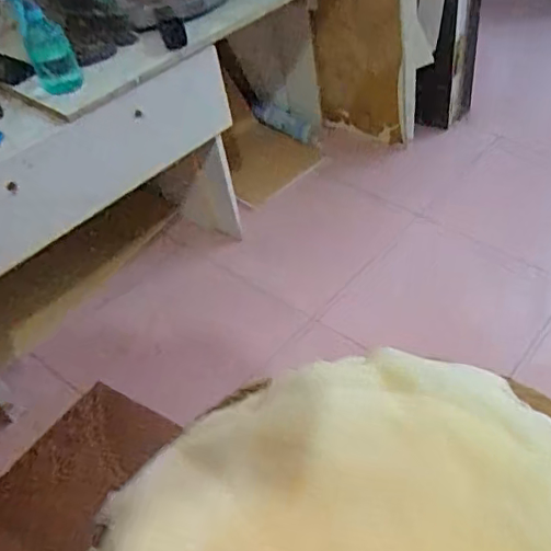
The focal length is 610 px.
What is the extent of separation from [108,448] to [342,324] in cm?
76.7

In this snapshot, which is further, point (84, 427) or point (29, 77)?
point (84, 427)

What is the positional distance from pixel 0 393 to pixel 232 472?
3.160 ft

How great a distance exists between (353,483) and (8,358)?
3.874 feet

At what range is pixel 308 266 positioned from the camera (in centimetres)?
200.1

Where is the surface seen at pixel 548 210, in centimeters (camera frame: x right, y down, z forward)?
(89.5, -21.3, 191.7)

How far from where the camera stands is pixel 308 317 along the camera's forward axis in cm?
191.0

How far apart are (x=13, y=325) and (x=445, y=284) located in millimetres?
1186

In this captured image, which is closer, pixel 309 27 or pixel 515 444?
pixel 515 444

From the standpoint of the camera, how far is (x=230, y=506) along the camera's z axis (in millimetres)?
636

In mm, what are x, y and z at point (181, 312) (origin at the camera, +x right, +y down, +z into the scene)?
(-264, 111, 1831)

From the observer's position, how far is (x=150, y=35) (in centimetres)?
143.3

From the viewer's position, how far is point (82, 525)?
1.358 meters

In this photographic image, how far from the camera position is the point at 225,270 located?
6.476ft

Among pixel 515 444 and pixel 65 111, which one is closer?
pixel 515 444

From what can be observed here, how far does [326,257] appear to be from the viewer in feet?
6.543

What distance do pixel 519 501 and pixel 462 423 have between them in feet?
0.321

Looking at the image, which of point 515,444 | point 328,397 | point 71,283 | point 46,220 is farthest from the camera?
point 71,283

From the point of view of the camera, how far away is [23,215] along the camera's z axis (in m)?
1.225

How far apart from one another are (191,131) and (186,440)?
878 millimetres

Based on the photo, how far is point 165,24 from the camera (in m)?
1.408

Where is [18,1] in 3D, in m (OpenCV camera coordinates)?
(-0.458, -0.495, 1.226)

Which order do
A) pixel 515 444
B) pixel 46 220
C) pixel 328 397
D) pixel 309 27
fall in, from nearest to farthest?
pixel 515 444 < pixel 328 397 < pixel 46 220 < pixel 309 27
